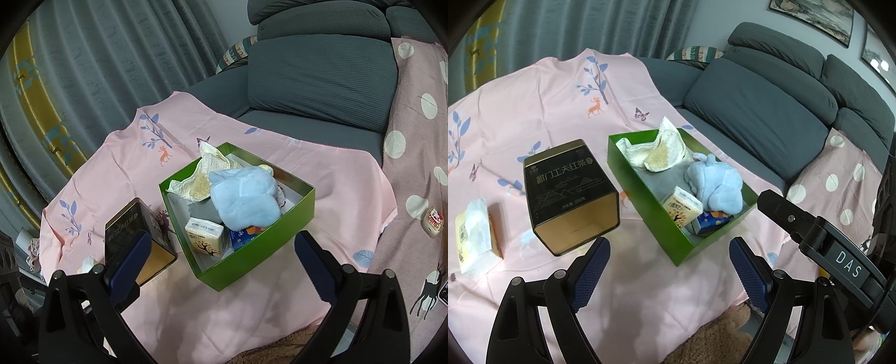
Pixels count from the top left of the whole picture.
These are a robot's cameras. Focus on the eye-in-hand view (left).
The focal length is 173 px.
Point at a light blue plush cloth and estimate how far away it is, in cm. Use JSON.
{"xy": [243, 199], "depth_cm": 22.5}
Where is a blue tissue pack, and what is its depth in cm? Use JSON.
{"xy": [242, 237], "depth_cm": 23.7}
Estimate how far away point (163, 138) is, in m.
0.609
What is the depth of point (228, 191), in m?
0.232
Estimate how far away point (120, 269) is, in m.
0.067
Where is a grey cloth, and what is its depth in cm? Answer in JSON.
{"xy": [204, 210], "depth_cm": 34.8}
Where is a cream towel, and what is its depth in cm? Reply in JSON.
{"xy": [202, 179], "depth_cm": 34.5}
